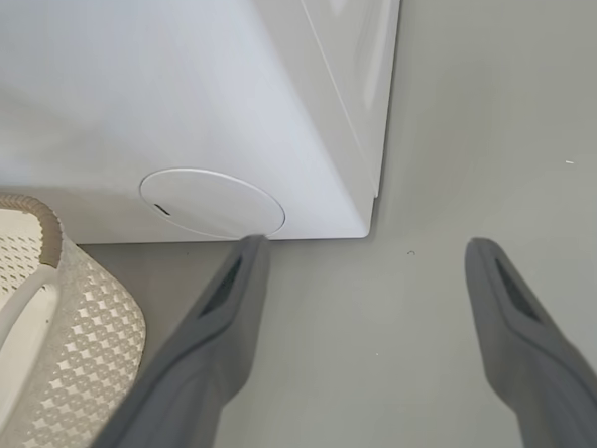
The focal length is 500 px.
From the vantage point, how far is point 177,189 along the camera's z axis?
1.147 feet

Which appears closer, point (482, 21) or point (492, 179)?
point (492, 179)

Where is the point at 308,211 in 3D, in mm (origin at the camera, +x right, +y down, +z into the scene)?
(8, -9, 345)

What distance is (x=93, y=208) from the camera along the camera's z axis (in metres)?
0.40

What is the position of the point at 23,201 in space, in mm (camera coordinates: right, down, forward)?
(-183, -16, 351)

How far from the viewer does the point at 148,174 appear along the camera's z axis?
1.107ft

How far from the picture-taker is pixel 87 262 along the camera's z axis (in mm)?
370

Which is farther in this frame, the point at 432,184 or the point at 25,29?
the point at 432,184

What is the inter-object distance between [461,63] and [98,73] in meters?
0.33

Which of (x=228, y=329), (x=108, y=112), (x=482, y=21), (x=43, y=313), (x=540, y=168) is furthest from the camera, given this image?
(x=482, y=21)

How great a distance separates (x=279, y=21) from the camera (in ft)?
0.73

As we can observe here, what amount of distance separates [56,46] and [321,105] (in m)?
0.13

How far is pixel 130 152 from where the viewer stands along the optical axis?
0.32m

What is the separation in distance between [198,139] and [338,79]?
0.302ft

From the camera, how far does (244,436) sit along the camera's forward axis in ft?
1.20

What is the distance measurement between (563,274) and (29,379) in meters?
0.34

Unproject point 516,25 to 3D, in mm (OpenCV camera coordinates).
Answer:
(212, -192, 443)

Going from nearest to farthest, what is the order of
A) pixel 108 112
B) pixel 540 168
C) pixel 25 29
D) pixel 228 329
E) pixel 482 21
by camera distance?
1. pixel 228 329
2. pixel 25 29
3. pixel 108 112
4. pixel 540 168
5. pixel 482 21

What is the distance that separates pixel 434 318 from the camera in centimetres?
34.9

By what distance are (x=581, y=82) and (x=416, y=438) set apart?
0.31 metres

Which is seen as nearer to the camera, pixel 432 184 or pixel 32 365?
pixel 32 365

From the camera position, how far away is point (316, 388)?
35.9 cm

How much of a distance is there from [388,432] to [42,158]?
0.29 metres
